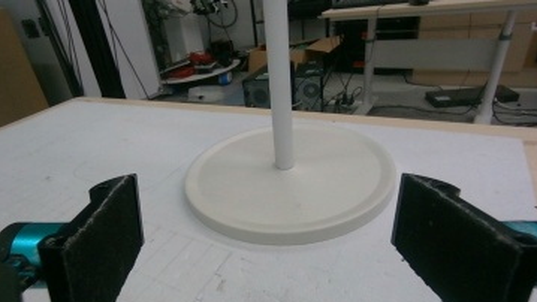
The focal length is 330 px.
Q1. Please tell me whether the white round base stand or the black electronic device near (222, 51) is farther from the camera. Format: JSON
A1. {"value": "black electronic device"}

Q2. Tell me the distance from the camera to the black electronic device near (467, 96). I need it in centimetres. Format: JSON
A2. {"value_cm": 184.8}

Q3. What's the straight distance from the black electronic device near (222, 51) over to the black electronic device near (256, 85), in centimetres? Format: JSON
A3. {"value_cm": 196.1}

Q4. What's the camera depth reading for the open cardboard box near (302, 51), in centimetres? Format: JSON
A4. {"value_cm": 256.8}

